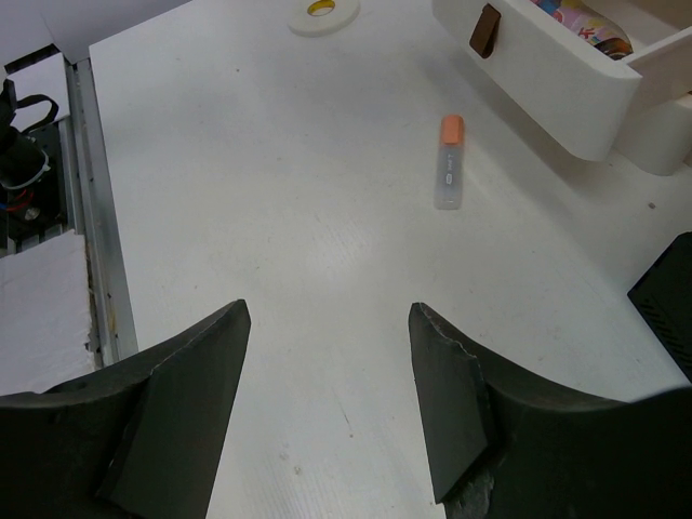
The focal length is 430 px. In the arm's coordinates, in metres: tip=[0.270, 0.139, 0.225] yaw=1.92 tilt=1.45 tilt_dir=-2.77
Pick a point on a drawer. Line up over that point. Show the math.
Drawer: pixel (577, 92)
Where the gripper would land: (381, 431)
Error right in the image ≈ 0.155 m
Error up in the image ≈ 0.192 m
Image right, in the arm's axes = (cos(yaw), sin(yaw)) = (cos(1.92), sin(1.92)) = (-0.342, 0.940)
Image up, in the arm's axes = (-sin(yaw), cos(yaw)) = (-0.940, -0.342)
Move = error right × image right + error up × image up = 0.155 × (-0.342, 0.940) + 0.192 × (-0.940, -0.342) = (-0.233, 0.080) m
Goal = tip + move = (0.270, 0.139) + (-0.233, 0.080) = (0.037, 0.219) m
Length of the move = √((-0.233)² + 0.080²) = 0.246 m
Lined up before moving (within 0.02 m)? 0.246 ≥ 0.02, so no
